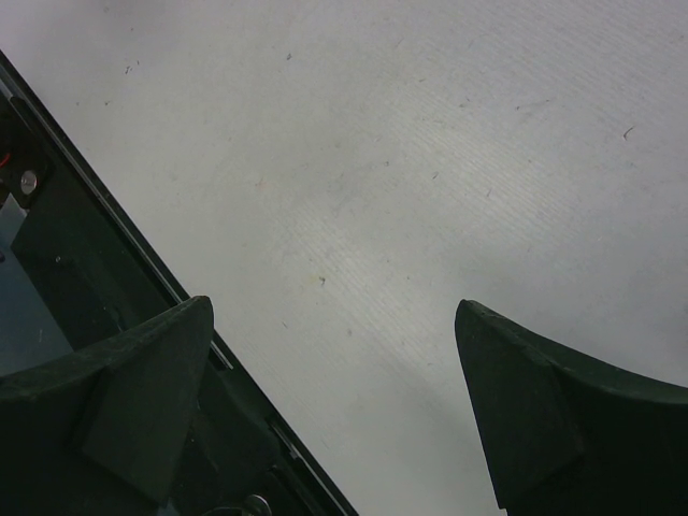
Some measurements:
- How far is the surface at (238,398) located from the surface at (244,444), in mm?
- ~39 mm
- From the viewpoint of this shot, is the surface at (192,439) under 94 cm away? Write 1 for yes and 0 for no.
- 1
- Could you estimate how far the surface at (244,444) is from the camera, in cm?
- ~36 cm
